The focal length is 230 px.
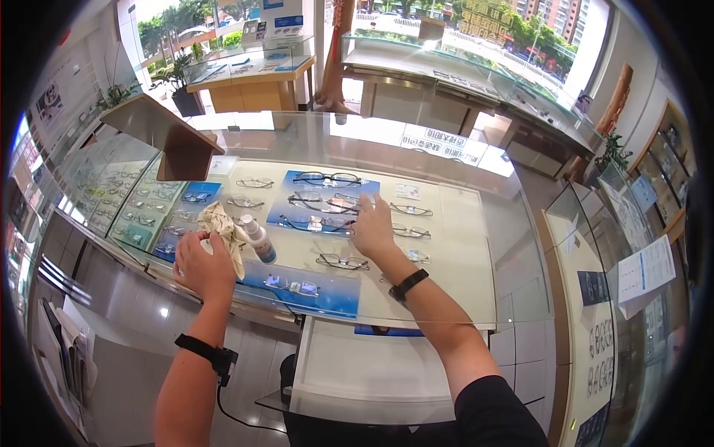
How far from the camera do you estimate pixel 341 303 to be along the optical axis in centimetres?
51.6

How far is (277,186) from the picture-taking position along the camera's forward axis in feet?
2.357

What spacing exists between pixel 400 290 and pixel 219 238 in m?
0.335

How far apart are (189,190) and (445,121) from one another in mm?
1981

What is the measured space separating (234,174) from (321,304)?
56.6 cm

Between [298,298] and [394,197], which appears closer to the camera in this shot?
[298,298]

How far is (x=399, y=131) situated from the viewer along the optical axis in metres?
2.671

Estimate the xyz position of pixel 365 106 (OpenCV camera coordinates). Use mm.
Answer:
(92, -1120, 1869)

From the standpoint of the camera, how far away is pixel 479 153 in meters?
2.641

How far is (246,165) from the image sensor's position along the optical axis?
75.5 cm

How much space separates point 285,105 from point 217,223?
1697mm

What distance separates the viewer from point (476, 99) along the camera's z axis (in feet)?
4.771

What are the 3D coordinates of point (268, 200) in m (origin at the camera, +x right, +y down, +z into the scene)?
(-0.277, -0.094, 0.691)

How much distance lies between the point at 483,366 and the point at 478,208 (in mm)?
604

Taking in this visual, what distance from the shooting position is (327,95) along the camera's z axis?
1933 mm

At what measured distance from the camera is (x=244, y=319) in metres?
1.071

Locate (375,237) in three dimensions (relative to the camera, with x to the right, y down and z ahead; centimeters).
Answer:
(4.2, 1.7, 47.6)

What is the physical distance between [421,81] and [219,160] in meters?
1.592

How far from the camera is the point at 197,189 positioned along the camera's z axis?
26.75 inches
